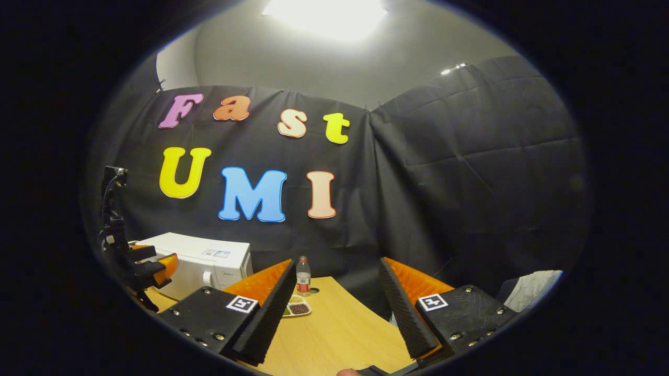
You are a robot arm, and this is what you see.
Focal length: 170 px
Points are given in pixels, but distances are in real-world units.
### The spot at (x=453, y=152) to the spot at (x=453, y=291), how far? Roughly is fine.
78cm

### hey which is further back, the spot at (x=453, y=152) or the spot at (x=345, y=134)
The spot at (x=345, y=134)

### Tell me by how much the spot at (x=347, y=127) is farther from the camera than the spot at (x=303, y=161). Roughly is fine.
19cm

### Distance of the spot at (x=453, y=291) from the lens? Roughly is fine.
6cm

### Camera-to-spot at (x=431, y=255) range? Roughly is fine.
71cm

